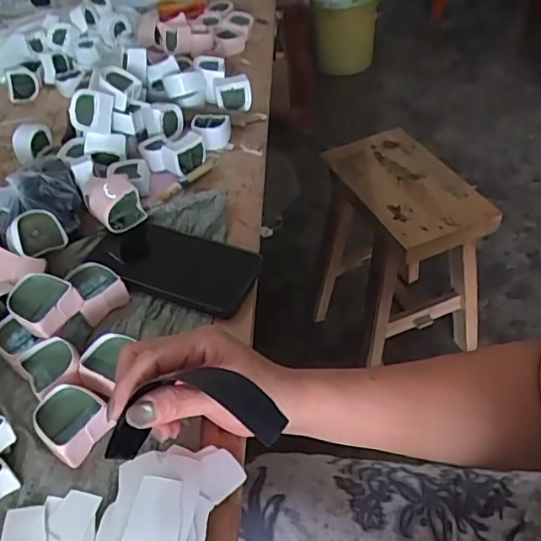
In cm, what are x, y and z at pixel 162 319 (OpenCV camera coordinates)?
(-9.6, 4.4, 48.6)

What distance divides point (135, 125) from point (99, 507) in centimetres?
42.9

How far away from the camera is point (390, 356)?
129.9 centimetres

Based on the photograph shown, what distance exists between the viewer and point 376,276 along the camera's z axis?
1.025 metres

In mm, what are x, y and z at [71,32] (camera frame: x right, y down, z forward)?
(-308, -368, 847)

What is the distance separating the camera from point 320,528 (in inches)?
19.09

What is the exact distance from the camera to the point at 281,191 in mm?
1727

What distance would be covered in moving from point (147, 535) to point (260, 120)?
52.0cm

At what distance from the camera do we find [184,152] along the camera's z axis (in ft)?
2.013

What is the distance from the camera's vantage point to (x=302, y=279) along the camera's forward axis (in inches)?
62.31

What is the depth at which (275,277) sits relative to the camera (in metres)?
1.545

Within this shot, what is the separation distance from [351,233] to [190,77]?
610 millimetres

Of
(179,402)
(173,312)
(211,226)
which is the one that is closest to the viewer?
(179,402)

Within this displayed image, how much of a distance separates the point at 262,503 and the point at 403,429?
18.4 cm

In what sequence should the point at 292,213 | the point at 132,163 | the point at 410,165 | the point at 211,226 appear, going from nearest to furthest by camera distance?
the point at 211,226 → the point at 132,163 → the point at 410,165 → the point at 292,213

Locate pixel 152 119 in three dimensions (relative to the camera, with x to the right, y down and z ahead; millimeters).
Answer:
(-143, -184, 669)

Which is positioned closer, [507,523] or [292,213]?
[507,523]

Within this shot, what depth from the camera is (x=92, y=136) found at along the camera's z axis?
24.24 inches

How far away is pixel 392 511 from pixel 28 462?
11.91 inches

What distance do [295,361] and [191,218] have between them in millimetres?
708

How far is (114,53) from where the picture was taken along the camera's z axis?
85.7 cm

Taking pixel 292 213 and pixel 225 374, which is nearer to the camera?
pixel 225 374
